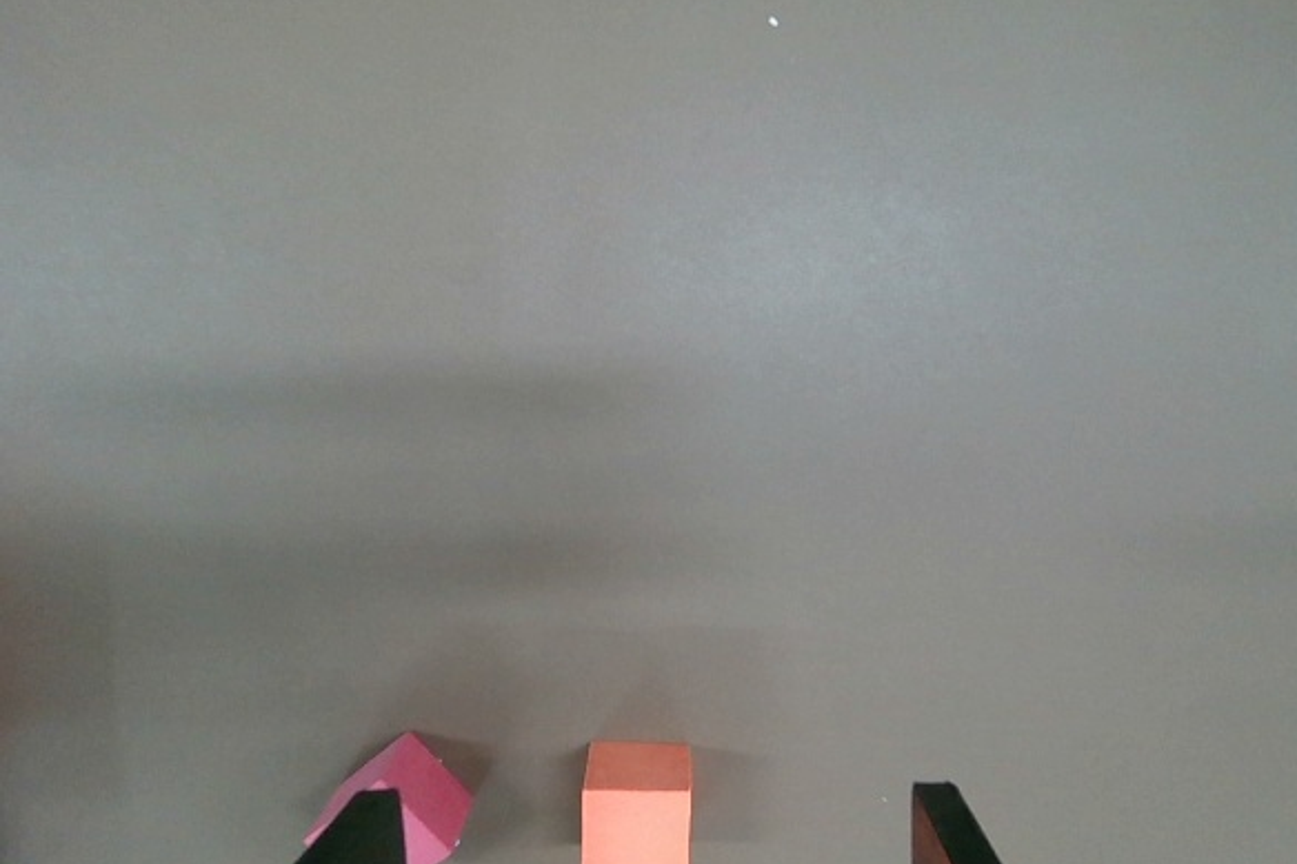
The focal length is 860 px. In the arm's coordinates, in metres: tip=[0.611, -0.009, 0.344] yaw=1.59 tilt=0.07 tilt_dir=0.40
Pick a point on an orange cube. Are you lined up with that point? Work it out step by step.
Orange cube: at (638, 782)
Spot straight below the gripper: (676, 484)
Error right in the image ≈ -0.025 m
Error up in the image ≈ -0.166 m
Image right, in the arm's axes = (cos(yaw), sin(yaw)) = (cos(1.59), sin(1.59)) = (-0.019, 1.000)
Image up, in the arm's axes = (-sin(yaw), cos(yaw)) = (-1.000, -0.019)
Move = error right · image right + error up · image up = -0.025 · (-0.019, 1.000) + (-0.166) · (-1.000, -0.019) = (0.166, -0.022) m
New position = tip + move = (0.611, -0.009) + (0.166, -0.022) = (0.777, -0.031) m
Distance to move = √(0.166² + (-0.022)²) = 0.167 m
Lined up (within 0.02 m)? 0.167 ≥ 0.02, so no
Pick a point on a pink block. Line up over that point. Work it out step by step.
Pink block: at (436, 805)
Spot straight below the gripper: (676, 484)
Error right in the image ≈ -0.145 m
Error up in the image ≈ -0.181 m
Image right, in the arm's axes = (cos(yaw), sin(yaw)) = (cos(1.59), sin(1.59)) = (-0.019, 1.000)
Image up, in the arm's axes = (-sin(yaw), cos(yaw)) = (-1.000, -0.019)
Move = error right · image right + error up · image up = -0.145 · (-0.019, 1.000) + (-0.181) · (-1.000, -0.019) = (0.184, -0.142) m
New position = tip + move = (0.611, -0.009) + (0.184, -0.142) = (0.795, -0.151) m
Distance to move = √(0.184² + (-0.142)²) = 0.232 m
Lined up before moving (within 0.02 m)? 0.232 ≥ 0.02, so no
